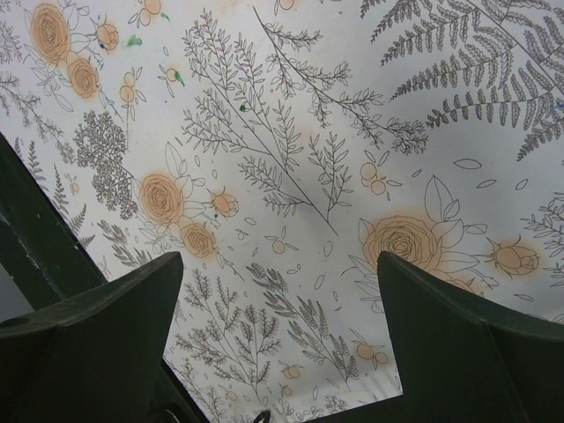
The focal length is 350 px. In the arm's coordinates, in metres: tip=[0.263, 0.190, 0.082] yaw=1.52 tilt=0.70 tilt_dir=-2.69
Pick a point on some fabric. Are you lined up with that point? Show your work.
Fabric: pixel (280, 141)
Where the gripper would land if lowered straight down: (323, 218)
Error right in the picture: about -0.027 m
Error up in the picture: about 0.045 m
Picture right, in the arm's axes = (cos(yaw), sin(yaw)) = (cos(1.52), sin(1.52)) = (0.051, 0.999)
Picture up, in the arm's axes = (-sin(yaw), cos(yaw)) = (-0.999, 0.051)
Move = error right * picture right + error up * picture up = -0.027 * (0.051, 0.999) + 0.045 * (-0.999, 0.051) = (-0.046, -0.025) m
Target = tip + move = (0.263, 0.190) + (-0.046, -0.025) = (0.217, 0.165) m
Length of the move = sqrt((-0.046)^2 + (-0.025)^2) = 0.052 m
Lined up (within 0.02 m)? 0.052 >= 0.02, so no
